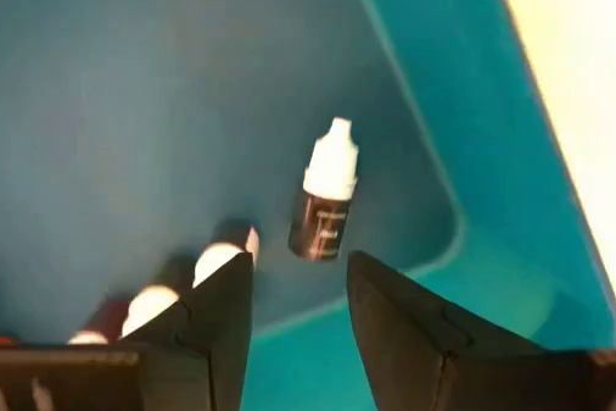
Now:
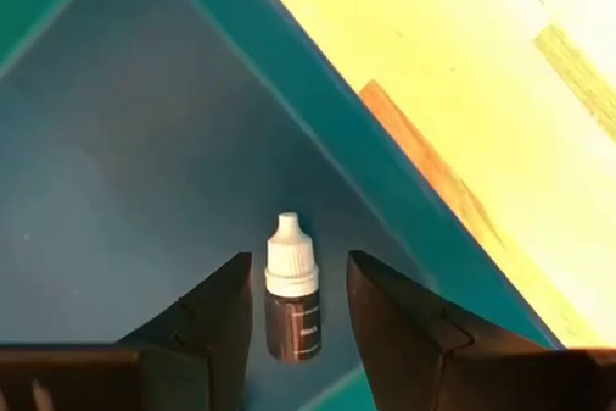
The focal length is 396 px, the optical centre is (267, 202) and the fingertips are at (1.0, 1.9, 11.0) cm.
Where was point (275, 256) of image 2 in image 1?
[319, 156]
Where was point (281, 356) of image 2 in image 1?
[302, 253]
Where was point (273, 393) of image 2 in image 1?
[283, 290]
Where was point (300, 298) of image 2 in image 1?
[332, 201]
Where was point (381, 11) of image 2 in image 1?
out of view
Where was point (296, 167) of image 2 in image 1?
[360, 80]
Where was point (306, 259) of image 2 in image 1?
[348, 165]
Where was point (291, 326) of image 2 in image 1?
[316, 226]
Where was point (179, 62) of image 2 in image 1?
out of view
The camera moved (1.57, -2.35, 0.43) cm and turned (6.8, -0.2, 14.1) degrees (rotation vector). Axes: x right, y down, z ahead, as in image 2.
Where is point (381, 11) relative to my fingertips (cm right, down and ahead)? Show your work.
Match in image 1: out of view, so can't triangulate
Estimated depth ~ 12.0 cm
Right of the camera = (x - centre x) * depth / focal length = (381 - 267) * 12.0 / 396 = 3.5 cm
Down from the camera = (y - centre y) * depth / focal length = (11 - 202) * 12.0 / 396 = -5.8 cm
Offset = (right, down, depth) - fingertips = (3.5, -5.8, 12.0) - (1.0, 1.9, 11.0) = (2.5, -7.7, 1.0) cm
If I closed now, would that point be between the fingertips? no
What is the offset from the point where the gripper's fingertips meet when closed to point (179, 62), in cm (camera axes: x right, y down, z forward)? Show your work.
Match in image 1: out of view, so can't triangulate
Estimated depth ~ 12.6 cm
Right of the camera = (x - centre x) * depth / focal length = (179 - 267) * 12.6 / 396 = -2.8 cm
Down from the camera = (y - centre y) * depth / focal length = (62 - 202) * 12.6 / 396 = -4.5 cm
Offset = (right, down, depth) - fingertips = (-2.8, -4.5, 12.6) - (1.0, 1.9, 11.0) = (-3.8, -6.4, 1.6) cm
If I closed now, would that point be between the fingertips? no
